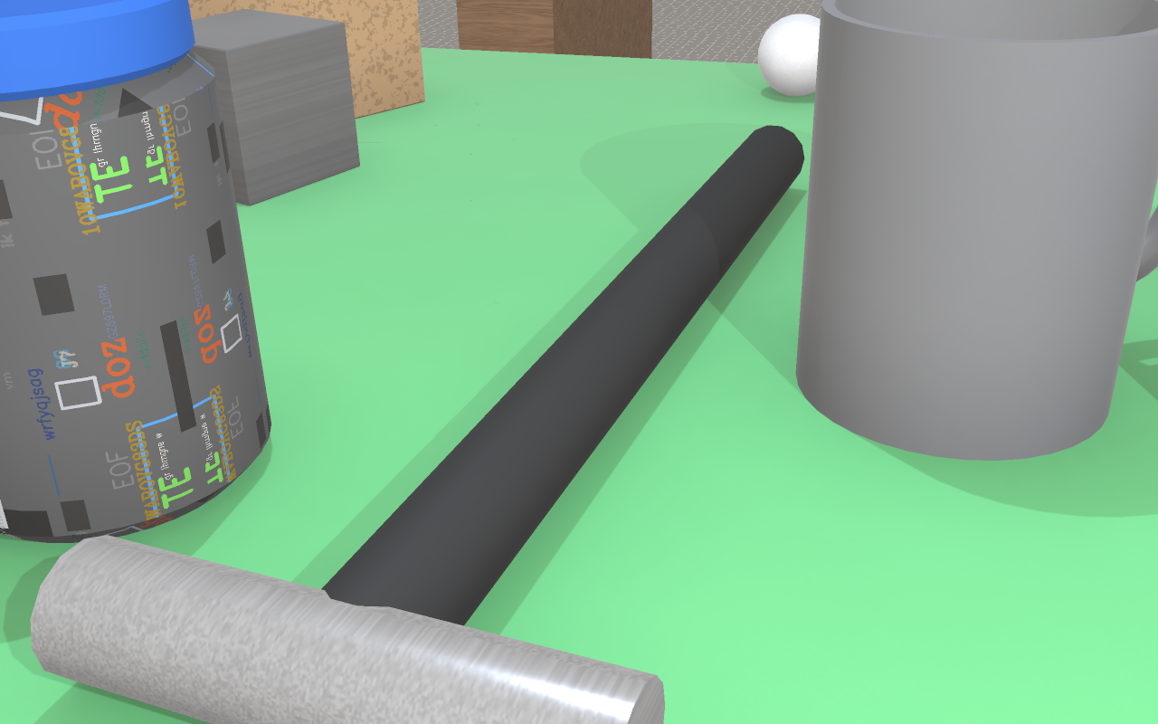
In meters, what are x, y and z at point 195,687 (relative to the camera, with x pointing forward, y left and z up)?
(0.198, 0.064, -0.055)

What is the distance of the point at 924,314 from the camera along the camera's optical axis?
0.27m

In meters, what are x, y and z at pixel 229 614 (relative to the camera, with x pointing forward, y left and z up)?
(0.199, 0.059, -0.043)

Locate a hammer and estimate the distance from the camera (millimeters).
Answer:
(427,547), 217 millimeters

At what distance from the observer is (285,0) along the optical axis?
53.0 cm

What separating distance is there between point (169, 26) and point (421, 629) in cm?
13.2

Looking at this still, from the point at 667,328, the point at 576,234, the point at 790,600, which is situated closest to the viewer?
the point at 790,600

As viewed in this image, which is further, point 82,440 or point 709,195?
point 709,195

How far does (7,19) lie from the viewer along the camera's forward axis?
0.21 meters

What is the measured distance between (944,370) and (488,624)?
0.12m

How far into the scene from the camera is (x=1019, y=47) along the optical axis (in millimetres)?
241

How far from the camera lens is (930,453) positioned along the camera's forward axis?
288mm

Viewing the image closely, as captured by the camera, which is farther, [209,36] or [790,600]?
[209,36]

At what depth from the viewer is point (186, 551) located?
0.850 ft

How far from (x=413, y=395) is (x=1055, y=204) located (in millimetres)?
168

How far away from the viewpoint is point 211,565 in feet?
0.70

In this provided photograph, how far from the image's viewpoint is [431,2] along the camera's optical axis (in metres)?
4.43

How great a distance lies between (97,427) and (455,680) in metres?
0.11
